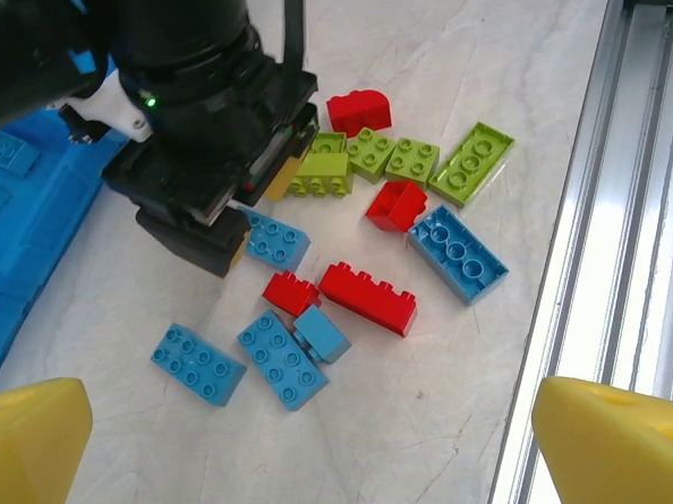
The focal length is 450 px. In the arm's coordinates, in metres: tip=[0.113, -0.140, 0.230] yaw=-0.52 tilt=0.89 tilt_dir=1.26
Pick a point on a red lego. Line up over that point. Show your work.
Red lego: pixel (371, 299)
Going straight down, the gripper lands at: (391, 417)
Error right in the picture ≈ -0.005 m
Error up in the picture ≈ 0.071 m
Picture right, in the arm's axes = (cos(yaw), sin(yaw)) = (cos(-0.52), sin(-0.52)) = (0.868, -0.497)
Picture up, in the arm's axes = (-sin(yaw), cos(yaw)) = (0.497, 0.868)
Move = error right × picture right + error up × picture up = -0.005 × (0.868, -0.497) + 0.071 × (0.497, 0.868) = (0.031, 0.064) m
New position = tip + move = (0.113, -0.140) + (0.031, 0.064) = (0.144, -0.076) m
Length of the move = √(0.031² + 0.064²) = 0.071 m
Lined up before the move (within 0.02 m)? 0.071 ≥ 0.02, so no
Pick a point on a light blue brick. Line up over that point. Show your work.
Light blue brick: pixel (441, 238)
Going straight down, the gripper lands at: (391, 417)
Error right in the picture ≈ 0.045 m
Error up in the picture ≈ 0.115 m
Picture right, in the arm's axes = (cos(yaw), sin(yaw)) = (cos(-0.52), sin(-0.52)) = (0.868, -0.497)
Picture up, in the arm's axes = (-sin(yaw), cos(yaw)) = (0.497, 0.868)
Move = error right × picture right + error up × picture up = 0.045 × (0.868, -0.497) + 0.115 × (0.497, 0.868) = (0.096, 0.077) m
New position = tip + move = (0.113, -0.140) + (0.096, 0.077) = (0.209, -0.063) m
Length of the move = √(0.096² + 0.077²) = 0.123 m
Lined up before the move (within 0.02 m)? 0.123 ≥ 0.02, so no
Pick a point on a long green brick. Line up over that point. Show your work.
Long green brick: pixel (474, 161)
Going straight down, the gripper lands at: (391, 417)
Error right in the picture ≈ 0.077 m
Error up in the picture ≈ 0.176 m
Picture right, in the arm's axes = (cos(yaw), sin(yaw)) = (cos(-0.52), sin(-0.52)) = (0.868, -0.497)
Picture up, in the arm's axes = (-sin(yaw), cos(yaw)) = (0.497, 0.868)
Move = error right × picture right + error up × picture up = 0.077 × (0.868, -0.497) + 0.176 × (0.497, 0.868) = (0.154, 0.114) m
New position = tip + move = (0.113, -0.140) + (0.154, 0.114) = (0.267, -0.026) m
Length of the move = √(0.154² + 0.114²) = 0.192 m
Lined up before the move (within 0.02 m)? 0.192 ≥ 0.02, so no
